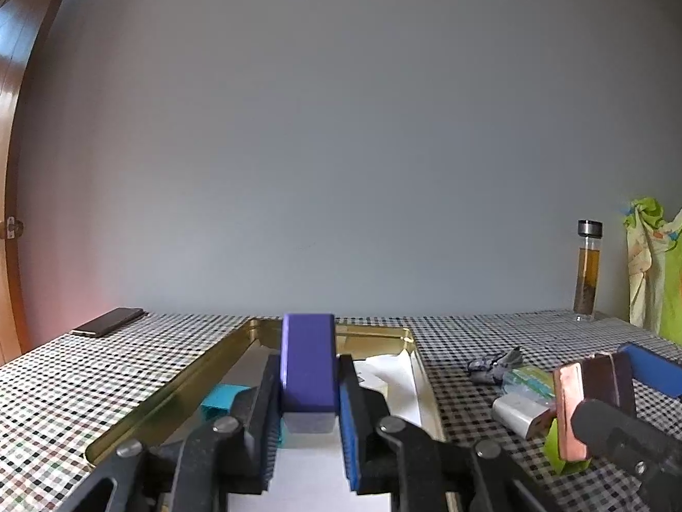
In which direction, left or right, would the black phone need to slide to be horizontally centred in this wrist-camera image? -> right
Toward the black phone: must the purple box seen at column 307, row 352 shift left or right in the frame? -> left
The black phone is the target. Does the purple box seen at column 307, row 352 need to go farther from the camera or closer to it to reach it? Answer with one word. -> farther
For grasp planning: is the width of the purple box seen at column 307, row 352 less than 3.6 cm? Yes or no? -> yes
